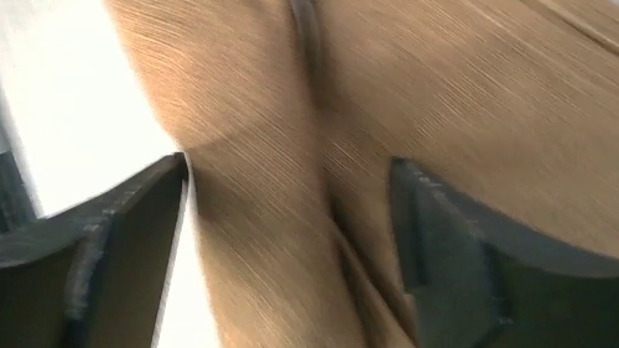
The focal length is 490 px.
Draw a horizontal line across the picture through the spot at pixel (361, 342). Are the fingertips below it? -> no
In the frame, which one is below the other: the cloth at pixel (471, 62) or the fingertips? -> the fingertips
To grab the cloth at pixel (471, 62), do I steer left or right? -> right
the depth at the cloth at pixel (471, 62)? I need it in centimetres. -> 14.3 centimetres
